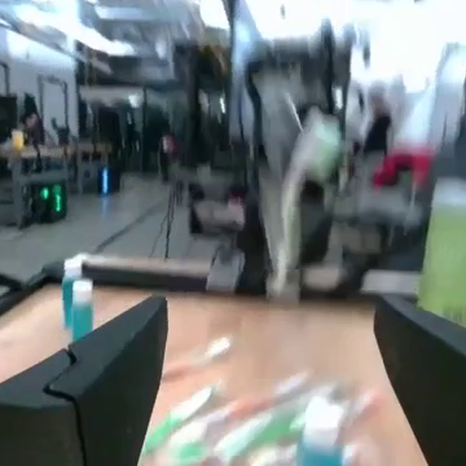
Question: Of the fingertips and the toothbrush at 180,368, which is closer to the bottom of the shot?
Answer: The toothbrush at 180,368 is nearer the bottom of the shot than the fingertips.

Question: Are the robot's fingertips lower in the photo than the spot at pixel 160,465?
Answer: No.

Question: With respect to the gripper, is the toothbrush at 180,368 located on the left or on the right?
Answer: For the toothbrush at 180,368, it's left.

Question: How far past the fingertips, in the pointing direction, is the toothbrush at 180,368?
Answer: 31.8 centimetres forward.

